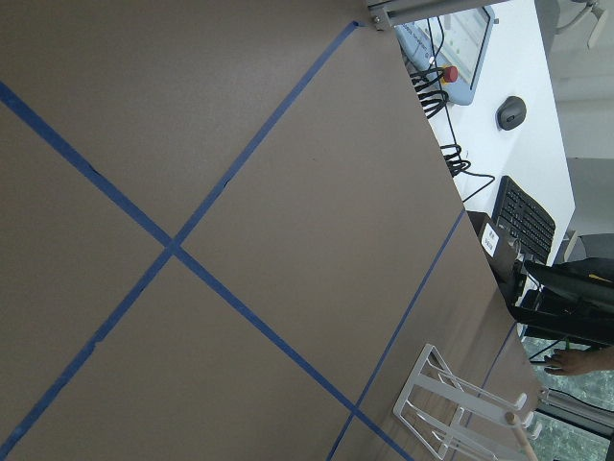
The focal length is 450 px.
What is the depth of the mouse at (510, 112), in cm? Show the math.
Real span ≈ 6.4 cm
Edges: (502, 104), (520, 122)
Apparent span = √((520 - 502)² + (122 - 104)²) = 25 px
Distance = focal length · real span / apparent span = 450 · 6.4 / 25 = 115.2 cm
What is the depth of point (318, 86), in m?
0.510
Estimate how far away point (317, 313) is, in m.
0.563
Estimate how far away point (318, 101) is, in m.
0.515
